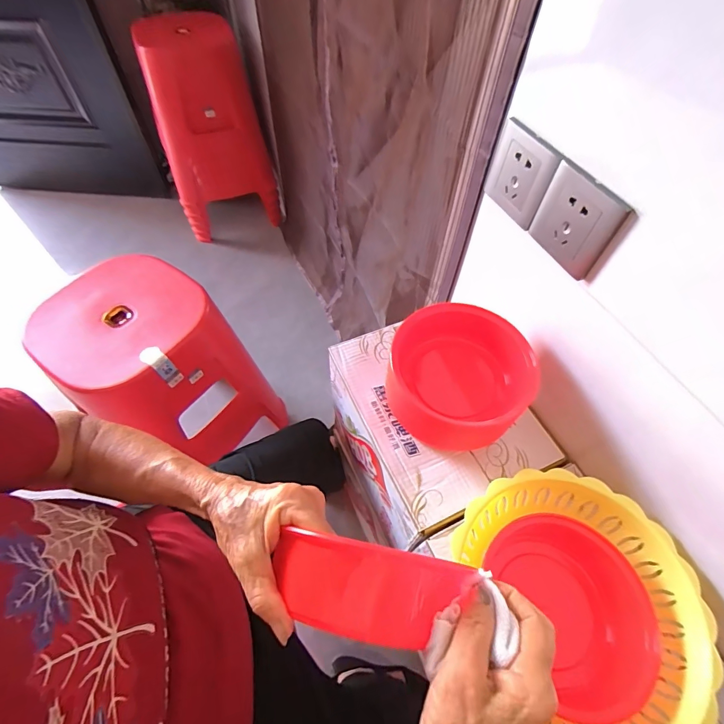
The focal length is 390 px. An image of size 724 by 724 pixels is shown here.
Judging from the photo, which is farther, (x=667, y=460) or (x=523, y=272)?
(x=523, y=272)

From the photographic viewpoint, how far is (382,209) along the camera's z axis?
0.815 m

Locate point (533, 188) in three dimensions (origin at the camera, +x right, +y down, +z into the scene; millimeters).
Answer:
(184, -185, 419)

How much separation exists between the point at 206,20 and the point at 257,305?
892mm

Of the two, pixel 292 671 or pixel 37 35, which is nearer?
pixel 292 671

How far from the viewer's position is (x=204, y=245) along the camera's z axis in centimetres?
159.3

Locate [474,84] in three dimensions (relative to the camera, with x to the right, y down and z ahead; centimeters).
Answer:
(13.0, -32.3, 45.5)

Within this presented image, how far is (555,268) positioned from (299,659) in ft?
2.351

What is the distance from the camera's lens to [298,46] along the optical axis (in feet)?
3.236

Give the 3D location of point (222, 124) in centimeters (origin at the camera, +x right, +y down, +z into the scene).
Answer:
(-46.5, -78.9, 130.2)

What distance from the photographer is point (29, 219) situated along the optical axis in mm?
1779

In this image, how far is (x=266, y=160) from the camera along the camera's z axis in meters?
1.478

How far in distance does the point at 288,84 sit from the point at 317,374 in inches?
32.95

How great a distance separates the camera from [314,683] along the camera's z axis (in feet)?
1.842

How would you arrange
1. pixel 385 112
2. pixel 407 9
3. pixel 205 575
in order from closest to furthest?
pixel 205 575
pixel 407 9
pixel 385 112

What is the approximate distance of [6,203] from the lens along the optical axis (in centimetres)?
175.6

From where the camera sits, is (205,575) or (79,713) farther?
(205,575)

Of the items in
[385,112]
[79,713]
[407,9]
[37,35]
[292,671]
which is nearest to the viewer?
[79,713]

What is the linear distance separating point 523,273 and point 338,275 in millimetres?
759

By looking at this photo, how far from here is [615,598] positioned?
0.392 m

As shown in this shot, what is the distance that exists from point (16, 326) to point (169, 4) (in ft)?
4.940

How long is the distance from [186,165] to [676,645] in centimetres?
169.9

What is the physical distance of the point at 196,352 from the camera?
704mm
